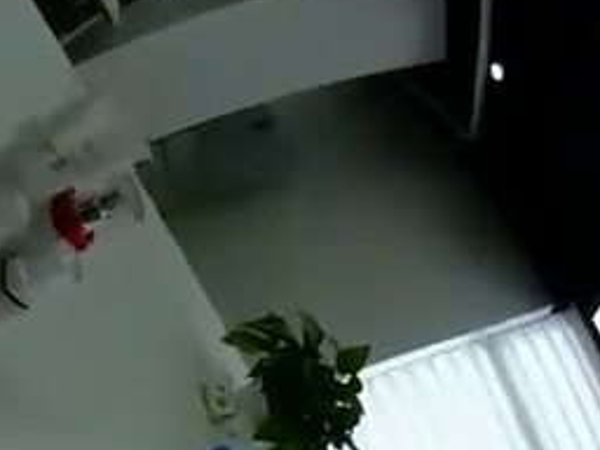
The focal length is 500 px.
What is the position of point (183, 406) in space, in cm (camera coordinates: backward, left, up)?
(-81.7, 20.6, -31.7)

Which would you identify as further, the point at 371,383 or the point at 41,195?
the point at 371,383

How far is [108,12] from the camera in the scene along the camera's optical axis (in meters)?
2.104

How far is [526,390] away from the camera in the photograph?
2.394 meters

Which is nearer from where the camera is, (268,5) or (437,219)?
(268,5)

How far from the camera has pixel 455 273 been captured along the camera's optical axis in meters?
2.861

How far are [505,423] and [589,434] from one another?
524 millimetres

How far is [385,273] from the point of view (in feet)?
9.501

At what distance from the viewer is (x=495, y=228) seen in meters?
3.055

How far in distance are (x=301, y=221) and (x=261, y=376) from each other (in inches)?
84.44

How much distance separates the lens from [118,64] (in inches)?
97.61

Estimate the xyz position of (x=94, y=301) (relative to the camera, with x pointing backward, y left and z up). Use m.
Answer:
(-0.595, 0.262, -0.088)

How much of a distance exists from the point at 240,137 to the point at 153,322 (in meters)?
3.024

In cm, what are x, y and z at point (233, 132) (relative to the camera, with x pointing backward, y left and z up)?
(-376.6, 48.7, 72.8)

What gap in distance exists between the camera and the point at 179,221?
3292mm

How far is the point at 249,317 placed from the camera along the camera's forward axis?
2796 mm

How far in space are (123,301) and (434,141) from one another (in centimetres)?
322.4

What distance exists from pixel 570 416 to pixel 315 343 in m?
1.938

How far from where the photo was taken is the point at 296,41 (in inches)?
107.44

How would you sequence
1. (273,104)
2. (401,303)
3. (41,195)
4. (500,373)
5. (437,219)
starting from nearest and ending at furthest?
(41,195) → (500,373) → (401,303) → (437,219) → (273,104)

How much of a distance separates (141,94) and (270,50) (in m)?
0.751

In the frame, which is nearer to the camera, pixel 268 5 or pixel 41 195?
pixel 41 195

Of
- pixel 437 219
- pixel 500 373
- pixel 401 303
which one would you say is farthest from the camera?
pixel 437 219
